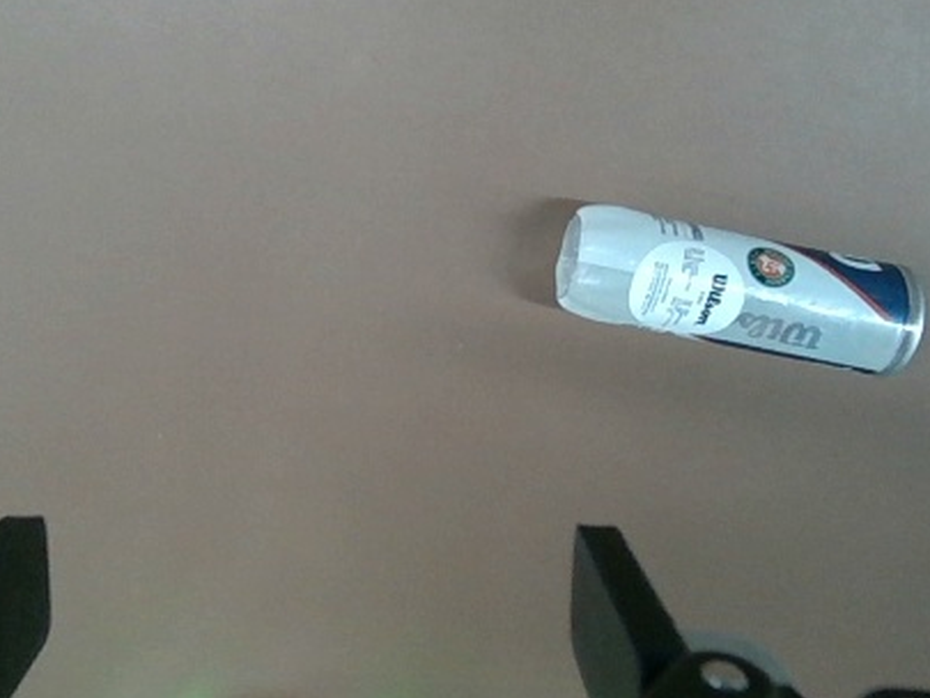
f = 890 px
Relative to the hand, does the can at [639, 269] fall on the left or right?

right

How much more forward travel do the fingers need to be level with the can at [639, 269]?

38.3cm

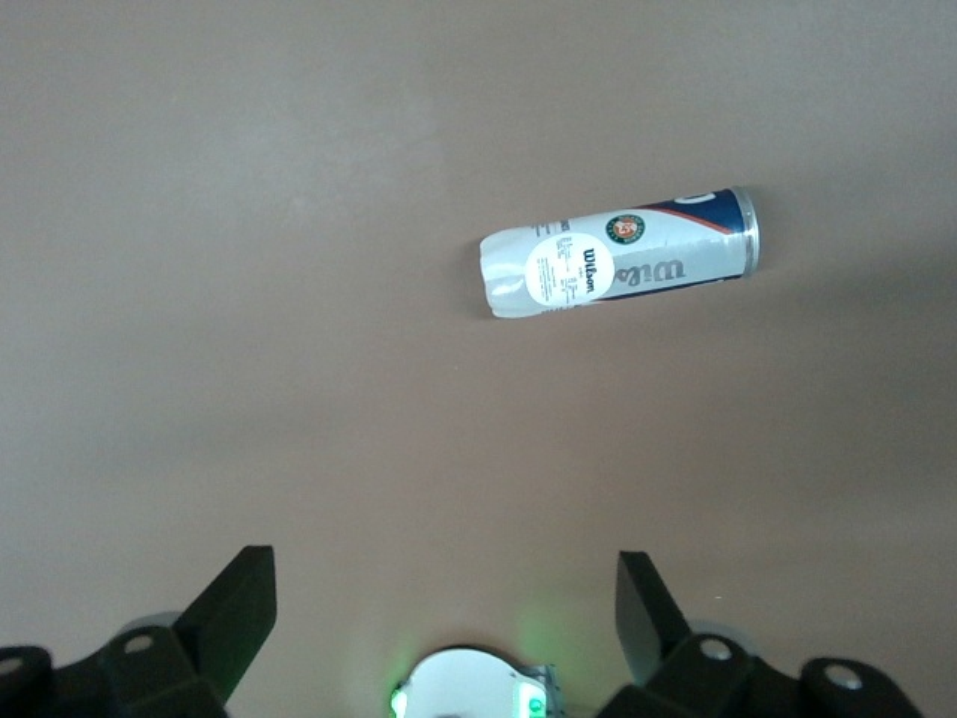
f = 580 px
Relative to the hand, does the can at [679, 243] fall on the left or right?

right

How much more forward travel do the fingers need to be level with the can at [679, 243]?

29.5cm

